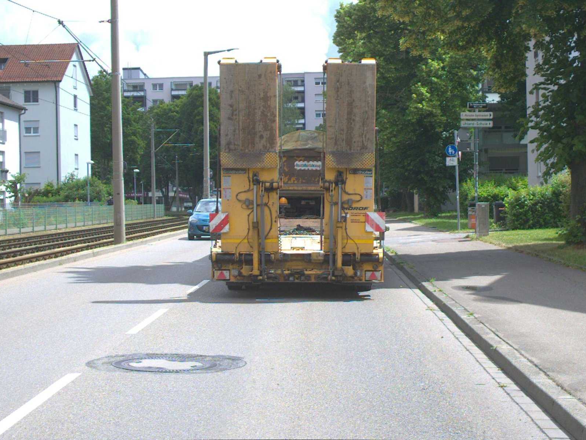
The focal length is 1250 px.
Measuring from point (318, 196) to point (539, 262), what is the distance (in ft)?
20.2

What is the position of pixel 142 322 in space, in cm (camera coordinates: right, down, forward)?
(-179, 121, 1497)

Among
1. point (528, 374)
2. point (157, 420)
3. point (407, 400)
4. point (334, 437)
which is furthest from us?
point (528, 374)

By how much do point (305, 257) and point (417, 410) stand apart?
893 cm

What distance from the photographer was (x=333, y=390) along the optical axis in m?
9.93

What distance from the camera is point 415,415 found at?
879 centimetres

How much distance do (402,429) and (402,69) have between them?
6185 centimetres

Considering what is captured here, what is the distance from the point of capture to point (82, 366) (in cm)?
1115

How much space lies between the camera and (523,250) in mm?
29866

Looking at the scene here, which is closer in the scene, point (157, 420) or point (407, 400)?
point (157, 420)

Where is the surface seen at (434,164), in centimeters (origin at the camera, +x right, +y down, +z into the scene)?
(793, -310, 7064)

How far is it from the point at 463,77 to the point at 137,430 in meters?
61.4

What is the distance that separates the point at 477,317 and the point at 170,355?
432 centimetres

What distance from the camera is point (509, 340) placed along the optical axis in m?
12.4

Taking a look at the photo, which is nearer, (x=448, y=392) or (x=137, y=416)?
(x=137, y=416)

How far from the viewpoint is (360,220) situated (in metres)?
17.8

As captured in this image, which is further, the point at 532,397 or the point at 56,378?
the point at 56,378

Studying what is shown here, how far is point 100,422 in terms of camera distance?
8400mm

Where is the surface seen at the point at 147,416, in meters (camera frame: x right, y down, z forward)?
(-1.00, 1.33, 8.58)

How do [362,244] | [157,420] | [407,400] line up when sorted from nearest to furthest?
1. [157,420]
2. [407,400]
3. [362,244]

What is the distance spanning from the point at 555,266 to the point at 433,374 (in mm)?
13519

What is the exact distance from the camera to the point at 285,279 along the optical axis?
708 inches

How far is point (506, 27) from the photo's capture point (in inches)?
1172
